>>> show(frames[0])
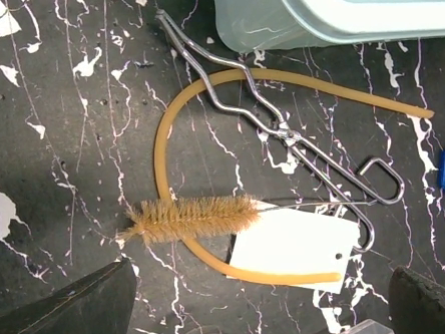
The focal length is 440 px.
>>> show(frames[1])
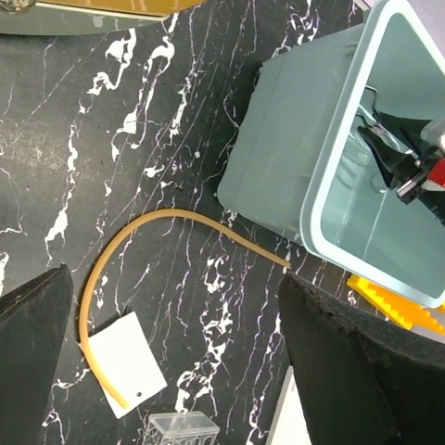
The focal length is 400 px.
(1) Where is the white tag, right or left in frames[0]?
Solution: right
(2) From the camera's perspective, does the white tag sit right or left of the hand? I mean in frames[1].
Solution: left
